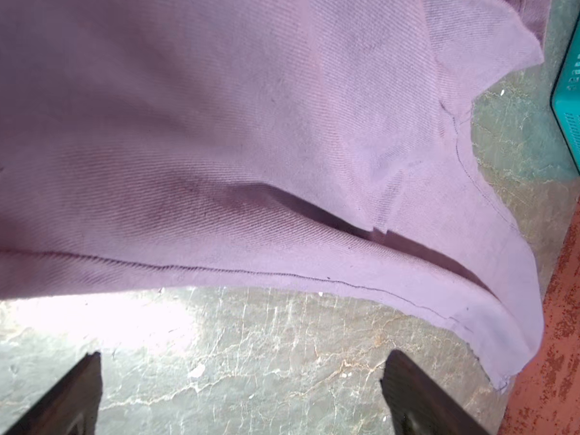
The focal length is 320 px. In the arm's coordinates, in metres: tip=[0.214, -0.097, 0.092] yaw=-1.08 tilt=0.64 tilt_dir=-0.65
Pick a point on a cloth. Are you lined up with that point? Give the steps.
Cloth: at (100, 96)
Where the gripper would land if it went straight down: (160, 273)
Error right in the image ≈ -0.019 m
Error up in the image ≈ 0.076 m
Image right, in the arm's axes = (cos(yaw), sin(yaw)) = (cos(-1.08), sin(-1.08)) = (0.471, -0.882)
Image up, in the arm's axes = (-sin(yaw), cos(yaw)) = (0.882, 0.471)
Move = error right × image right + error up × image up = -0.019 × (0.471, -0.882) + 0.076 × (0.882, 0.471) = (0.058, 0.053) m
Goal = tip + move = (0.214, -0.097) + (0.058, 0.053) = (0.272, -0.044) m
Length of the move = √(0.058² + 0.053²) = 0.079 m
Lined up (within 0.02 m)? 0.079 ≥ 0.02, so no
